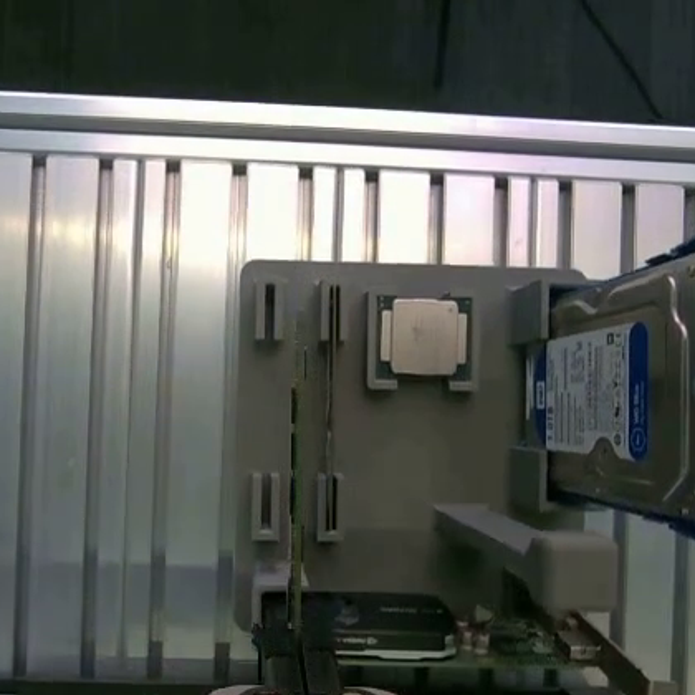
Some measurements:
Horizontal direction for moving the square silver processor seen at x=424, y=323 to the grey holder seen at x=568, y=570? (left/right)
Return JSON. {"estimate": "right"}
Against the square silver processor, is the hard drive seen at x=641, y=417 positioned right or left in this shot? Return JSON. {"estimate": "right"}
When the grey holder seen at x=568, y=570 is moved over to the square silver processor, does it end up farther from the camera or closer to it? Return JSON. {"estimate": "farther"}
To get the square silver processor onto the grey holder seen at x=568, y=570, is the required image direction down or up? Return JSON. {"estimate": "down"}
